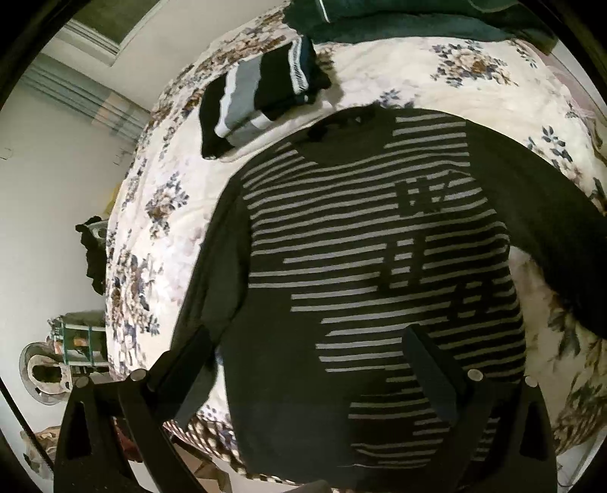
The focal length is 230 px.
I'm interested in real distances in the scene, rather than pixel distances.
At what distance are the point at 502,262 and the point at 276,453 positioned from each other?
0.43 metres

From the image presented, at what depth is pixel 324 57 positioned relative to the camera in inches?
16.58

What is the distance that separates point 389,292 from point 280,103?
0.35 metres

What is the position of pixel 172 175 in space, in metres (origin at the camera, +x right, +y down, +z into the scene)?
(-0.394, -0.228, 0.571)

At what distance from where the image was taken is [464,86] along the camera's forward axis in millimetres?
264

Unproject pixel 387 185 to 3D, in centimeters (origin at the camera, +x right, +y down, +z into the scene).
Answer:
(11.1, -9.7, 30.7)

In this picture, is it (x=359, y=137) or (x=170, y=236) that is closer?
(x=359, y=137)

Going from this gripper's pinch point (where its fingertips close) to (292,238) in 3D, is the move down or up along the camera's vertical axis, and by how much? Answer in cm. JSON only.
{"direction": "up", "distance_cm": 5.9}

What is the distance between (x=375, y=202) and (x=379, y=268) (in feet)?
0.30

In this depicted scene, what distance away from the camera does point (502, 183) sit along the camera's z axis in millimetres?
202

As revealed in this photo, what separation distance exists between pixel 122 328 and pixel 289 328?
2.167ft

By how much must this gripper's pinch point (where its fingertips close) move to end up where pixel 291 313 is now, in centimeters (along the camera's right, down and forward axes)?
(-2.3, 5.1, 20.1)

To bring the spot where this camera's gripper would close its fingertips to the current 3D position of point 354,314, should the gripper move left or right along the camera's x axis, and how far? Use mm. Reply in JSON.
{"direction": "right", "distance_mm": 60}

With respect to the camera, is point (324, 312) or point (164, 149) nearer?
point (324, 312)

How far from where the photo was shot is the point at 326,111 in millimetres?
365

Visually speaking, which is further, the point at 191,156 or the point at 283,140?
the point at 191,156

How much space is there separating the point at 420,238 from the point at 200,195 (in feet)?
1.52

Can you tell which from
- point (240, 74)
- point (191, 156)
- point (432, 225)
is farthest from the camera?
point (191, 156)

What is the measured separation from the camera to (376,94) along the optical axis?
1.133ft

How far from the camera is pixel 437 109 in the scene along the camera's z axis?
0.940 ft

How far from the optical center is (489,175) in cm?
21.5

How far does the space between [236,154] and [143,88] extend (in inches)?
64.32

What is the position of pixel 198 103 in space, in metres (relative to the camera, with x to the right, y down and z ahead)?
(-0.369, -0.512, 0.610)

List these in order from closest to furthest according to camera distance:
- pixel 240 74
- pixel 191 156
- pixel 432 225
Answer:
pixel 432 225 < pixel 240 74 < pixel 191 156

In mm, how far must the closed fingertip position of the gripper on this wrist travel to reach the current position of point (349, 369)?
195

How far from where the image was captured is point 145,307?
514 mm

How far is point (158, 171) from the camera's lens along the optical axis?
62.2cm
